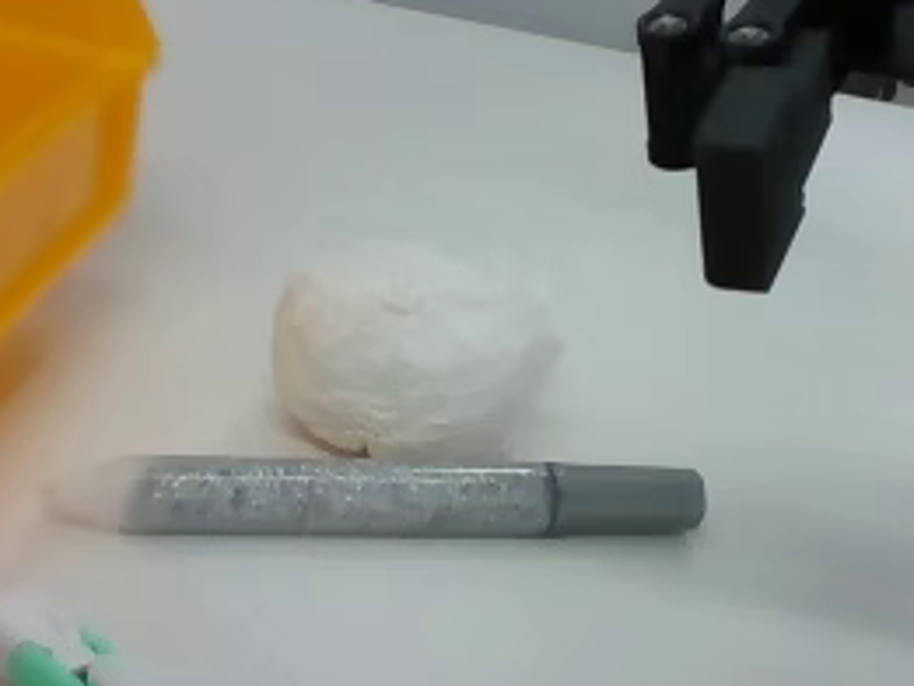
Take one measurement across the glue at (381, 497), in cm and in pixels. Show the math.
True size: about 12.8 cm
Opposite edges: (57, 497), (705, 497)
Size in the image = 705 - 57 = 648 px
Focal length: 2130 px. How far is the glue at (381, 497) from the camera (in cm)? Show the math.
Depth = focal length * true size / size in the image = 2130 * 12.8 / 648 = 42.1 cm
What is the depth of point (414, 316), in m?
0.453
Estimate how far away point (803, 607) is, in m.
0.413
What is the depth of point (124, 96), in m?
0.462
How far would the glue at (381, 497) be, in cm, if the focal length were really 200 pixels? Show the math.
Depth = focal length * true size / size in the image = 200 * 12.8 / 648 = 4.0 cm
